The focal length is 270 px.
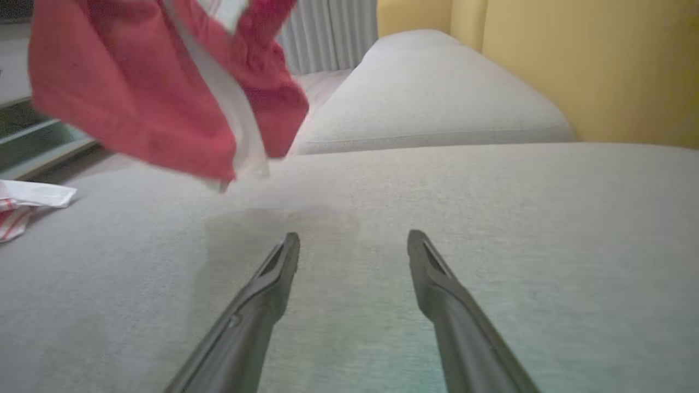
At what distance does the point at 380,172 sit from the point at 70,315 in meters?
0.301

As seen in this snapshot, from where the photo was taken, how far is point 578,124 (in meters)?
0.499

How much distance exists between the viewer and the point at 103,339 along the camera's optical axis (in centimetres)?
17.8

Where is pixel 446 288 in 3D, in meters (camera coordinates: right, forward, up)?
(0.028, 0.078, -0.020)

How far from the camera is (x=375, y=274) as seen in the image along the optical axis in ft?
0.611

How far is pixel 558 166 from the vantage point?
27.4 centimetres

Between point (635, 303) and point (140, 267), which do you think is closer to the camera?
point (635, 303)

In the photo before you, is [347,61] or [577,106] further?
[347,61]

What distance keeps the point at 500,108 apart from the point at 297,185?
43.7 centimetres

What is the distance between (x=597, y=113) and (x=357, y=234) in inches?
20.60

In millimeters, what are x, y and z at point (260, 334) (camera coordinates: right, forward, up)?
(-23, 69, -30)

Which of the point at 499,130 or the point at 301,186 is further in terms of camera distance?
the point at 499,130

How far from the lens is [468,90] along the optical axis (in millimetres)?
589

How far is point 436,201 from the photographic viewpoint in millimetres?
244

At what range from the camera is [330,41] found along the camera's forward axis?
10.569 ft

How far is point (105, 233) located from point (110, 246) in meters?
0.037

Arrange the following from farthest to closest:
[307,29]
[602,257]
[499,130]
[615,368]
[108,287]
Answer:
1. [307,29]
2. [499,130]
3. [108,287]
4. [602,257]
5. [615,368]

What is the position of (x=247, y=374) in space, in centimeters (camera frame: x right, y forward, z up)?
(-2.3, 6.0, -3.5)

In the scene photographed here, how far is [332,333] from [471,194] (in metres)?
0.176

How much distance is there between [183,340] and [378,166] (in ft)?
0.819

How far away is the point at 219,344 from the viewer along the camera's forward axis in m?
0.061

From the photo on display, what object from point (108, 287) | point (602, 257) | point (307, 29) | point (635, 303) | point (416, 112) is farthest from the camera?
point (307, 29)

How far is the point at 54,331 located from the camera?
19.0cm
